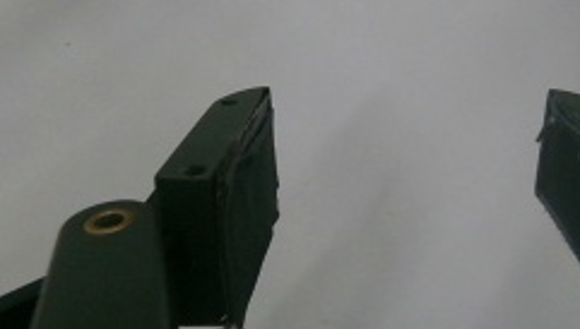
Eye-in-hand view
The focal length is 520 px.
The spot at pixel x=203, y=63 has a depth from the camera of 192 mm.
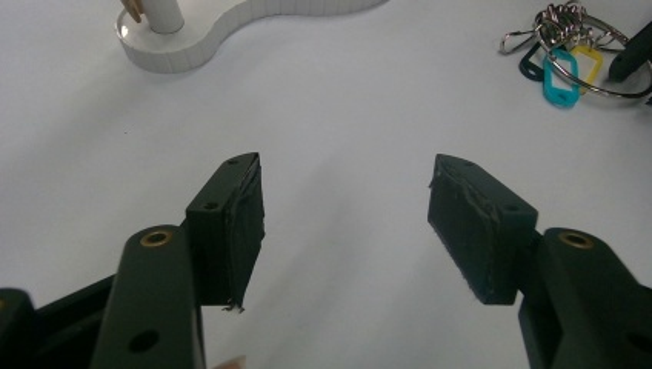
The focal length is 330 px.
The spot at pixel x=300, y=29 has a depth from the camera of 227 mm.
